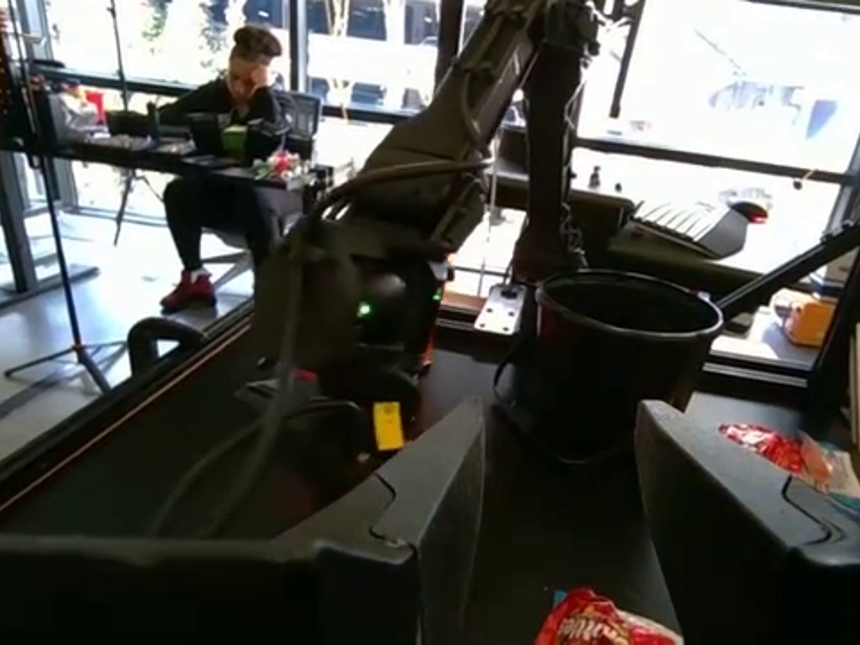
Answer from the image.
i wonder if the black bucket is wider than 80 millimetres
yes
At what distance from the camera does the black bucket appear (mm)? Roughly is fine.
503 millimetres
